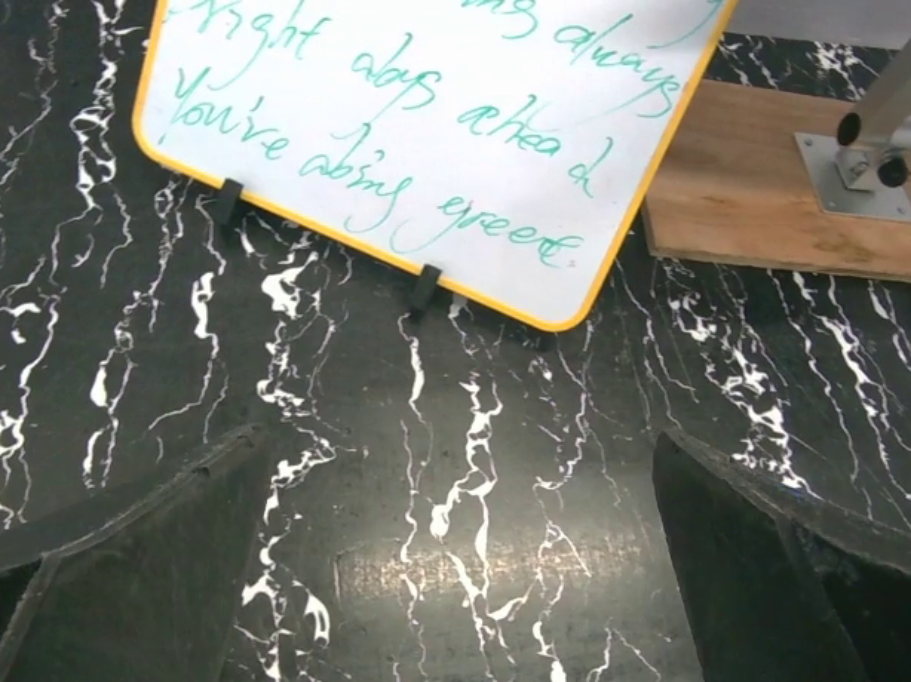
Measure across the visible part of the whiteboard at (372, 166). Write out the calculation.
Real size ≈ 33.8 cm
Edges: (168, 166), (656, 166)
Size in pixels = 656 - 168 = 488 px
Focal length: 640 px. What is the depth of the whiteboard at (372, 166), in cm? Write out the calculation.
Depth = focal length * real size / size in pixels = 640 * 33.8 / 488 = 44.3 cm
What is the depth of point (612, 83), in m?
0.398
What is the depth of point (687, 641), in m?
0.387
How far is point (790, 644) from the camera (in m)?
0.087
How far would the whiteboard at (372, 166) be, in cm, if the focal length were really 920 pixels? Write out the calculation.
Depth = focal length * real size / size in pixels = 920 * 33.8 / 488 = 63.7 cm
